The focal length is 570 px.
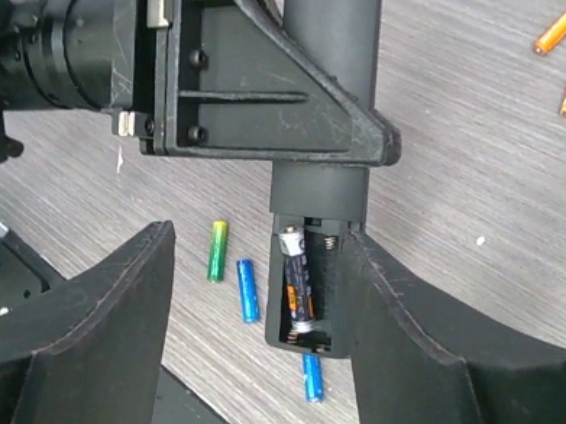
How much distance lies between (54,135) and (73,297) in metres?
0.423

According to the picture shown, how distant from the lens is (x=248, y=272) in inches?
15.52

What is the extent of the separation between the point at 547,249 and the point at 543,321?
1.72 inches

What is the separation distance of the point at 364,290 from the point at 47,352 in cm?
6.8

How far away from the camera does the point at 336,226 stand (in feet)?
0.722

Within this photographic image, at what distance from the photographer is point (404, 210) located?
382 millimetres

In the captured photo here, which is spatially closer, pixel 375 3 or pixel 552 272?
pixel 375 3

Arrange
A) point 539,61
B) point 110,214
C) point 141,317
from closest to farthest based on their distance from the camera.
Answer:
point 141,317 < point 539,61 < point 110,214

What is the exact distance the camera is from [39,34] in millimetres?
235

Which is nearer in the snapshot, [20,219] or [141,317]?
[141,317]

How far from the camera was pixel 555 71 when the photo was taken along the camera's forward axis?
0.376 m

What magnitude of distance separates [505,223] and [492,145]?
5.3 centimetres

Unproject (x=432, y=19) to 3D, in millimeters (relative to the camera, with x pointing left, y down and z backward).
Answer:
(-109, -141, -408)

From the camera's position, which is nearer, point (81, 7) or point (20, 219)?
point (81, 7)

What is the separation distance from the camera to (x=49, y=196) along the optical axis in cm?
46.4

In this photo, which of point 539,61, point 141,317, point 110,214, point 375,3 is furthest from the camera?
point 110,214

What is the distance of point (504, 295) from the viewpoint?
354 millimetres

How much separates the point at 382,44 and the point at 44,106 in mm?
251

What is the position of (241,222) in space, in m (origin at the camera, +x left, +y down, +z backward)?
(0.031, 0.007, -0.412)

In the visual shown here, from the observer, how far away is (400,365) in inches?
3.54

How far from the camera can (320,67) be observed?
209mm

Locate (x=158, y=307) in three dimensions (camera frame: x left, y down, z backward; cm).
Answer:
(3.0, 2.2, -13.5)

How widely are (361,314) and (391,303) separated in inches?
1.08
